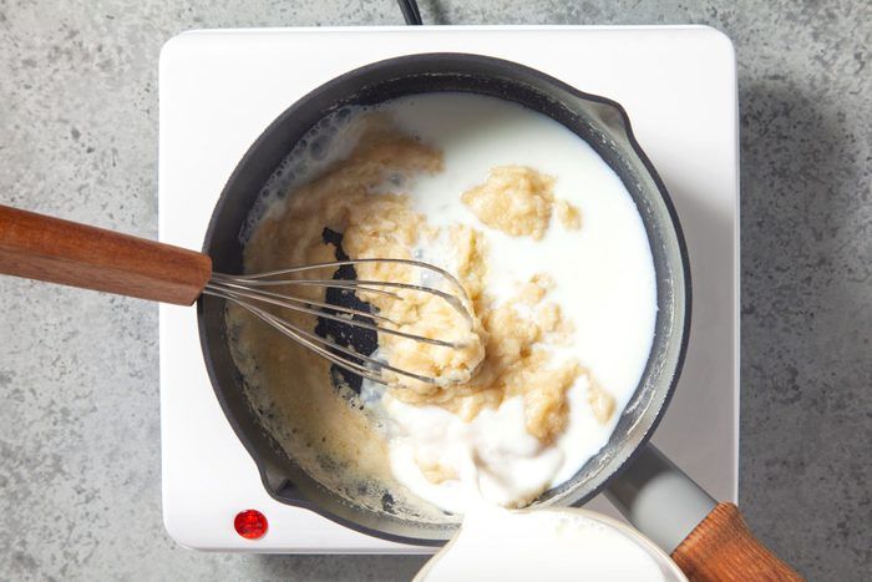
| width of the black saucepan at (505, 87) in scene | 7.0 inches. |
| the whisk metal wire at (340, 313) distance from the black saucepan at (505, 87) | 4.3 inches. |
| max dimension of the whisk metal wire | 4.0 inches. |
